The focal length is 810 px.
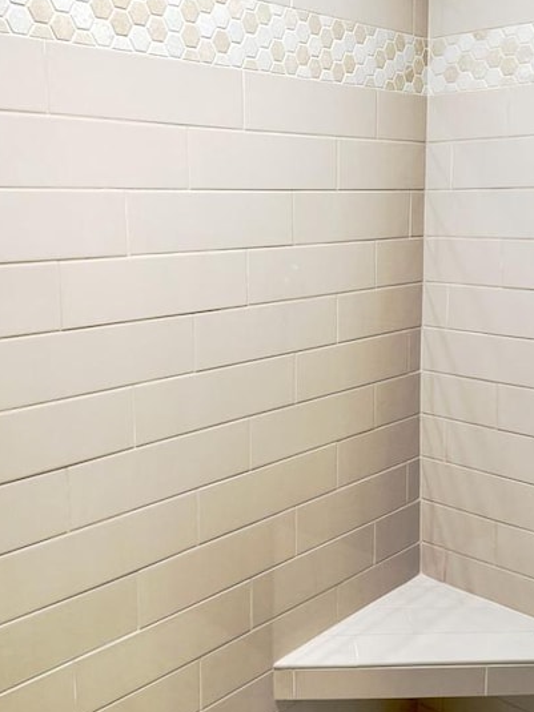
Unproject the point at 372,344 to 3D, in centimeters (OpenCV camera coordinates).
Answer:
(23, -3, 179)

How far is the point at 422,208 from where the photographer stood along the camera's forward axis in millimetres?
1869

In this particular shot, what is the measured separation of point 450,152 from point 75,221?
954 mm

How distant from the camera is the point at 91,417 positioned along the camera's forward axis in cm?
130

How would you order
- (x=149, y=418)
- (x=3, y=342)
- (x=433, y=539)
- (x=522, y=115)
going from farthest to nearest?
(x=433, y=539) > (x=522, y=115) > (x=149, y=418) > (x=3, y=342)

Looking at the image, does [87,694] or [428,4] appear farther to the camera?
[428,4]

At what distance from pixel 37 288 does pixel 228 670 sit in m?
0.84

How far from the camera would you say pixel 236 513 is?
1.55 metres

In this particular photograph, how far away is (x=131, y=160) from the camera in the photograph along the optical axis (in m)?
1.28

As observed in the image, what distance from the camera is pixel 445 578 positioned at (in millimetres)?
2001

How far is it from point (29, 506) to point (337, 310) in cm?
75

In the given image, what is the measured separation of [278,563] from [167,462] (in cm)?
38

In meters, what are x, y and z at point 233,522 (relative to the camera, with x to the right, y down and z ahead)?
(-0.06, 0.31, 1.55)

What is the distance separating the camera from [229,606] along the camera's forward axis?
1.57 meters

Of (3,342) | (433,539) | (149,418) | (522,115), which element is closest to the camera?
(3,342)

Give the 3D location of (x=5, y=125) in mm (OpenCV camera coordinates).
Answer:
(-365, -322, 1127)

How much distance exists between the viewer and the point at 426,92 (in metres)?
1.83

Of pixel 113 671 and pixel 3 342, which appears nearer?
pixel 3 342

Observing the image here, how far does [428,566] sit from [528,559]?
0.92 ft

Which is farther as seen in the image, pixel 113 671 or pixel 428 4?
pixel 428 4

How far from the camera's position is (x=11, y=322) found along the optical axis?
3.86 ft

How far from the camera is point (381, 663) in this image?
168 centimetres

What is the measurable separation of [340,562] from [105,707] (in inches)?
23.6
